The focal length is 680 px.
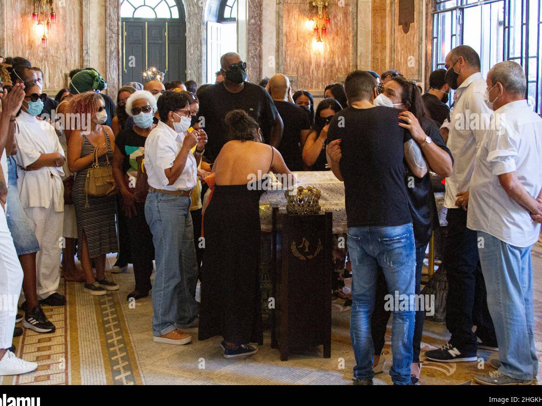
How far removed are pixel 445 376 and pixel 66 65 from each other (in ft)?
33.6

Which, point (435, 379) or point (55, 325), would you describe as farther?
point (55, 325)

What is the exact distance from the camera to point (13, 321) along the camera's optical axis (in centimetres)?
422

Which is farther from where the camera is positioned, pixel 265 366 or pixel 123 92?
pixel 123 92

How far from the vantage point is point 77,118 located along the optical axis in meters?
5.88

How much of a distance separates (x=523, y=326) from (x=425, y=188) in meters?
0.98

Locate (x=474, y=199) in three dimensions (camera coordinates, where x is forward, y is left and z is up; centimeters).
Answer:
(400, -120, 2)

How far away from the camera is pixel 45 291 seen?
5.69 m

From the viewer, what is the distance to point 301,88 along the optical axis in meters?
13.0

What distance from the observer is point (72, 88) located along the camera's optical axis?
8.16m

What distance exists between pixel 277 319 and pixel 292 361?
29cm

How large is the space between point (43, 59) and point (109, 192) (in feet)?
24.4

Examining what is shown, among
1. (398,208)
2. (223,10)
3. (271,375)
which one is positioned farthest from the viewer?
(223,10)

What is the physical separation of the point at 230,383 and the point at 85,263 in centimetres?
253

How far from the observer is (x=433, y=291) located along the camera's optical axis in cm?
531

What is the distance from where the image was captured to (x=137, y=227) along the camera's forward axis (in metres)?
5.94

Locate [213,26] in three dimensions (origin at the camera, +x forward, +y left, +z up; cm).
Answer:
(1858, 158, 484)

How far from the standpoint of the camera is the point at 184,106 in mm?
4760

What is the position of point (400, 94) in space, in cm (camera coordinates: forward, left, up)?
(387, -74, 62)

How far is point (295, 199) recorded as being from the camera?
14.4 feet

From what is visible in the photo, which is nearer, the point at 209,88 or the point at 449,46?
the point at 209,88

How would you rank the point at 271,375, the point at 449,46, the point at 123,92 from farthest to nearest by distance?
1. the point at 449,46
2. the point at 123,92
3. the point at 271,375

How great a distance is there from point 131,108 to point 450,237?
9.14ft
